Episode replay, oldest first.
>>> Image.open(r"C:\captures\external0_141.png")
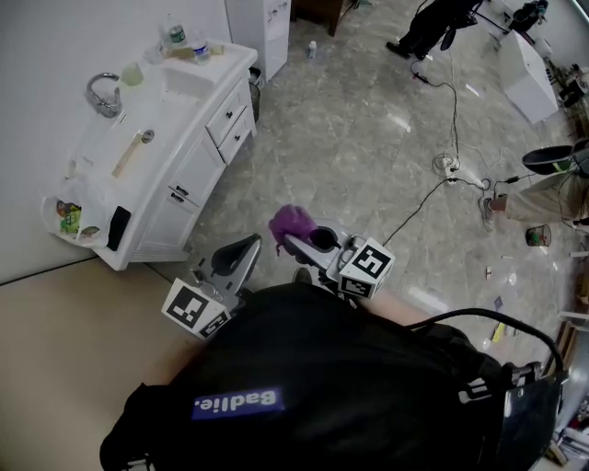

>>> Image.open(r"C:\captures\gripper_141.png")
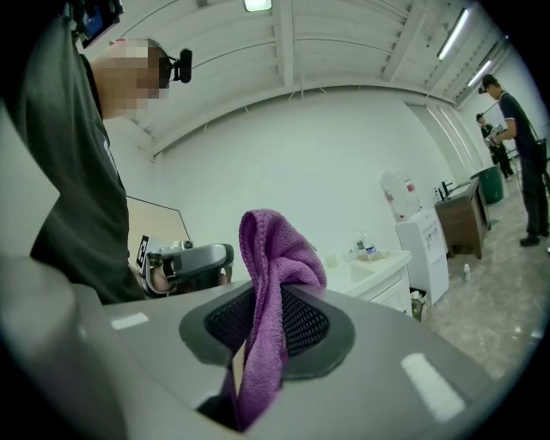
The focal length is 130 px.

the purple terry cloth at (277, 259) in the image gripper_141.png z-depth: 94 mm
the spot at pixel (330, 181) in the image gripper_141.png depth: 1141 mm
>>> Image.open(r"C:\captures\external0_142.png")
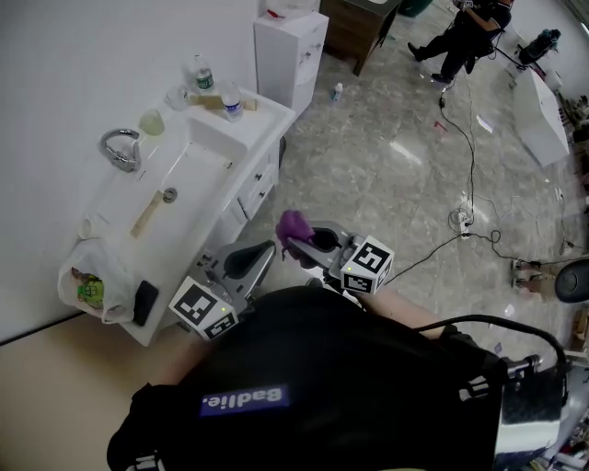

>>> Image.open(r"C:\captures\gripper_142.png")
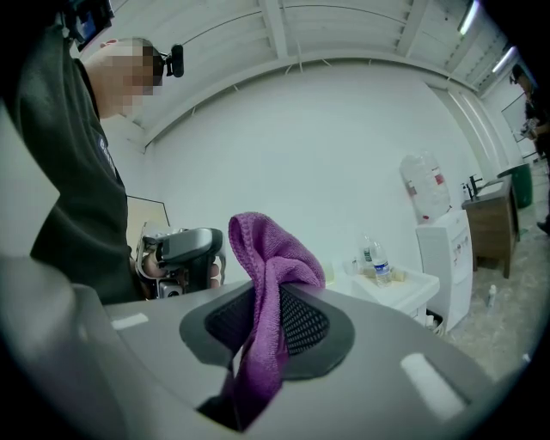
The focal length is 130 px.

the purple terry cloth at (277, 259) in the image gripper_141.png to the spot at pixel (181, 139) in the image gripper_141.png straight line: 2165 mm
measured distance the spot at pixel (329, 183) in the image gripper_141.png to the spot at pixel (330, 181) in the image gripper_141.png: 21 mm
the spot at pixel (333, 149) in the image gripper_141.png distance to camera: 1196 mm
